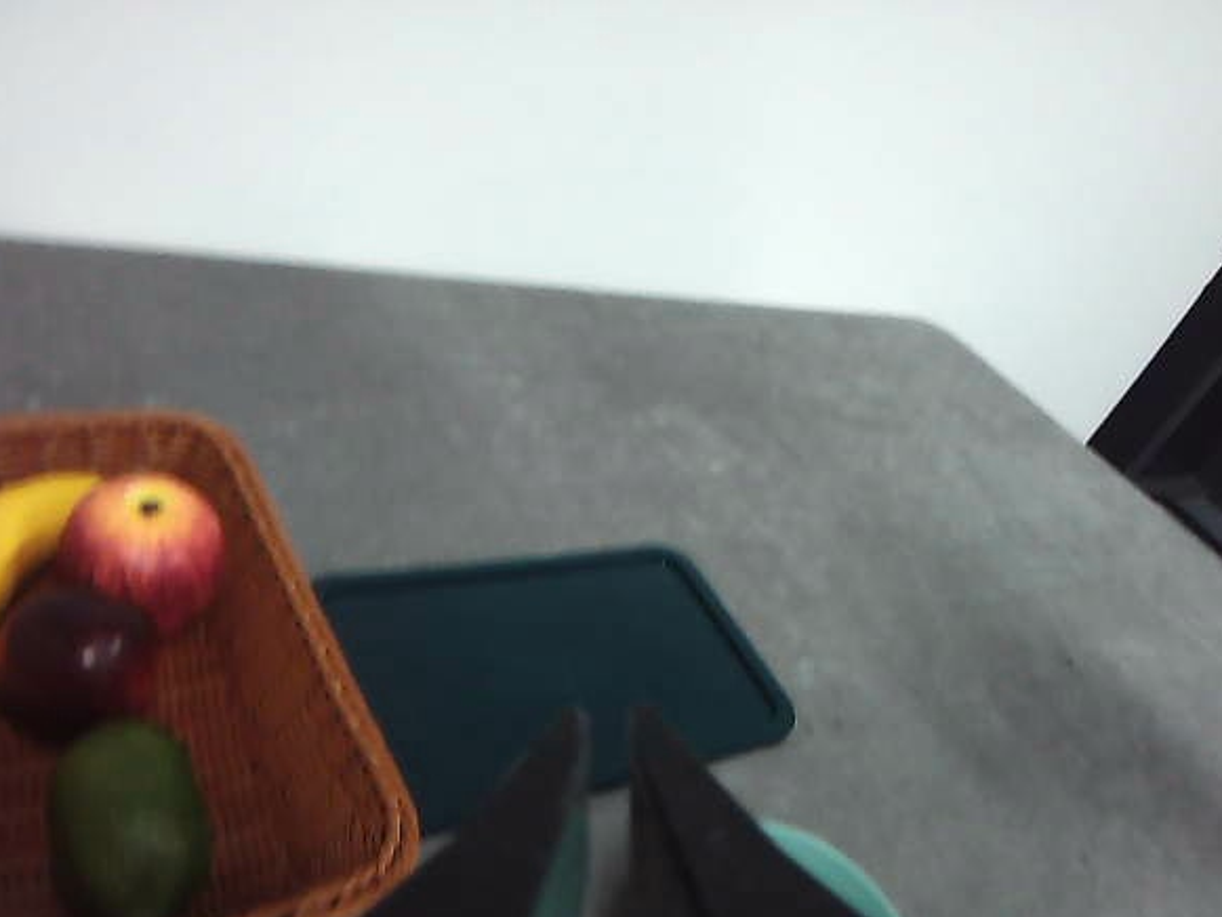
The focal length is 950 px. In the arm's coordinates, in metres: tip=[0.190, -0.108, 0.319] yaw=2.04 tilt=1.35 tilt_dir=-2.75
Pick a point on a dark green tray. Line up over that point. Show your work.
Dark green tray: at (465, 657)
Where the gripper would land: below the image
Gap right in the image ≈ 0.007 m
Gap up in the image ≈ 0.306 m
Image right, in the arm's axes = (cos(yaw), sin(yaw)) = (cos(2.04), sin(2.04)) = (-0.452, 0.892)
Image up, in the arm's axes = (-sin(yaw), cos(yaw)) = (-0.892, -0.452)
Move = gap right × image right + gap up × image up = 0.007 × (-0.452, 0.892) + 0.306 × (-0.892, -0.452) = (-0.276, -0.132) m
Target = tip + move = (0.190, -0.108) + (-0.276, -0.132) = (-0.086, -0.240) m
Distance to move = √((-0.276)² + (-0.132)²) = 0.306 m
Lined up to begin with (within 0.02 m)? 0.306 ≥ 0.02, so no
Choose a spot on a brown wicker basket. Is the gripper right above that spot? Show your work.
Brown wicker basket: at (297, 772)
Where the gripper would land: below the image
Gap right in the image ≈ -0.057 m
Gap up in the image ≈ 0.189 m
Image right, in the arm's axes = (cos(yaw), sin(yaw)) = (cos(2.04), sin(2.04)) = (-0.452, 0.892)
Image up, in the arm's axes = (-sin(yaw), cos(yaw)) = (-0.892, -0.452)
Move = gap right × image right + gap up × image up = -0.057 × (-0.452, 0.892) + 0.189 × (-0.892, -0.452) = (-0.143, -0.136) m
Target = tip + move = (0.190, -0.108) + (-0.143, -0.136) = (0.047, -0.244) m
Distance to move = √((-0.143)² + (-0.136)²) = 0.197 m
Lined up (within 0.02 m)? 0.197 ≥ 0.02, so no
